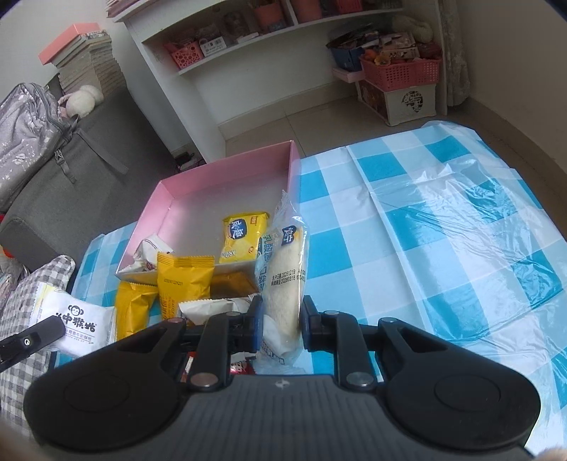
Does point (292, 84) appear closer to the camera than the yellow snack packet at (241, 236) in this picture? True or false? false
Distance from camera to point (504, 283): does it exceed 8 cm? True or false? true
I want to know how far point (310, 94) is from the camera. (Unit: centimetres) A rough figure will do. approximately 113 cm
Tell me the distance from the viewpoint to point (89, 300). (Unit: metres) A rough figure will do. approximately 0.37 m
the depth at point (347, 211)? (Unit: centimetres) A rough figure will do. approximately 31 cm
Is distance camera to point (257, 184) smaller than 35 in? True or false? true
